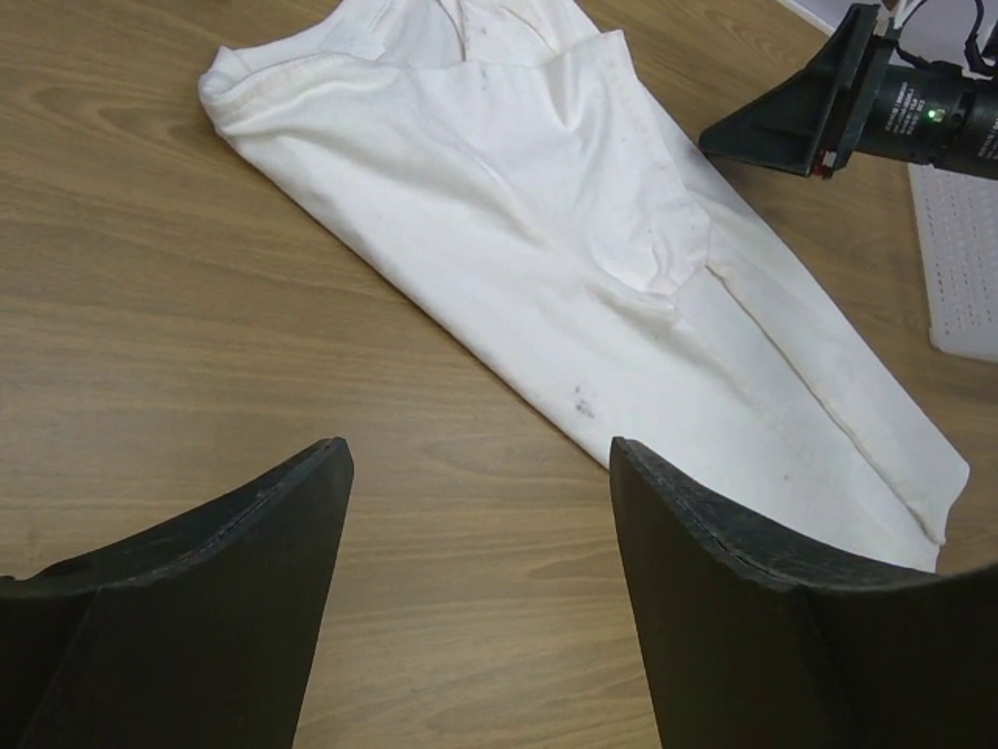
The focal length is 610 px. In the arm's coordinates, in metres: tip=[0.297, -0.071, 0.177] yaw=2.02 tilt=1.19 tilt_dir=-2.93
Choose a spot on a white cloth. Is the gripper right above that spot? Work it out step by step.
White cloth: at (479, 144)
Going straight down, the gripper lands at: (314, 490)
Error right in the picture ≈ 0.081 m
Error up in the picture ≈ 0.206 m
Picture right, in the arm's axes = (cos(yaw), sin(yaw)) = (cos(2.02), sin(2.02)) = (-0.434, 0.901)
Picture up, in the arm's axes = (-sin(yaw), cos(yaw)) = (-0.901, -0.434)
Move = error right × picture right + error up × picture up = 0.081 × (-0.434, 0.901) + 0.206 × (-0.901, -0.434) = (-0.221, -0.016) m
Goal = tip + move = (0.297, -0.071) + (-0.221, -0.016) = (0.076, -0.087) m
Distance to move = √((-0.221)² + (-0.016)²) = 0.222 m
Lined up (within 0.02 m)? 0.222 ≥ 0.02, so no
